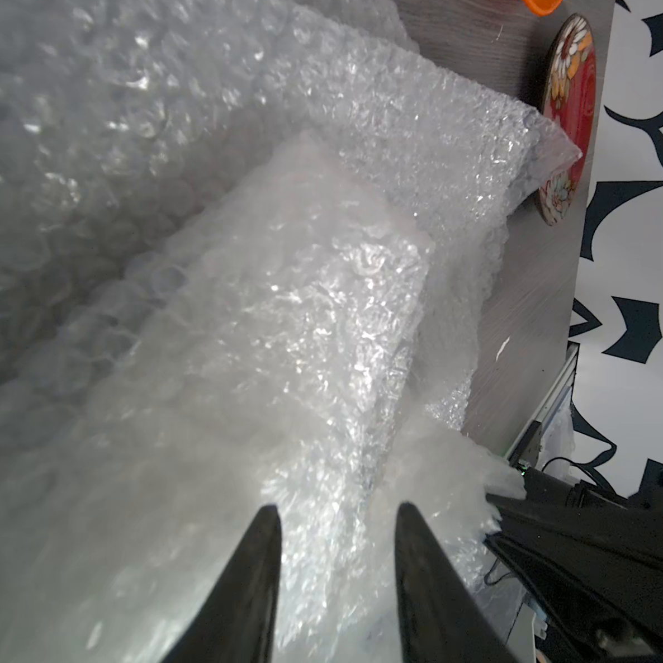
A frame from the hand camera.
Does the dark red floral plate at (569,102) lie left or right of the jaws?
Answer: right
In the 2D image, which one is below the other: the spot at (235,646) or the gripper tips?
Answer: the spot at (235,646)
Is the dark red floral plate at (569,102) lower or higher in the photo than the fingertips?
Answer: higher
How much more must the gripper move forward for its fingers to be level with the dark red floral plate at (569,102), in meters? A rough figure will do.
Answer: 0.32 m
